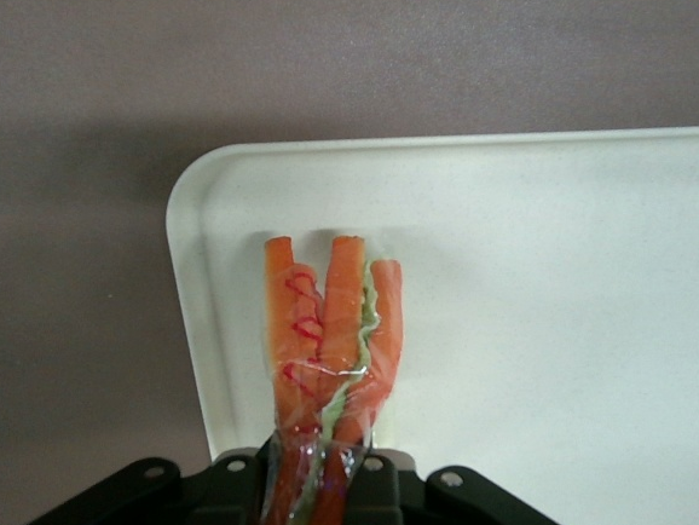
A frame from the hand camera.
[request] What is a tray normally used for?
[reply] It is used for holding or carrying things such as food.
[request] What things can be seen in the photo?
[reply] A clear wrapper holding orange sticks with a wavy green strip and a red squiggle, a white tray, a greyish-brown surface and a black gripper.
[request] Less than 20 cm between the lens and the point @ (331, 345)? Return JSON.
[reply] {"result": true}
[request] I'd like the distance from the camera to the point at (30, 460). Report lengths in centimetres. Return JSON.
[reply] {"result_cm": 24}
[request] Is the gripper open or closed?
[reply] Closed around the wrapped item
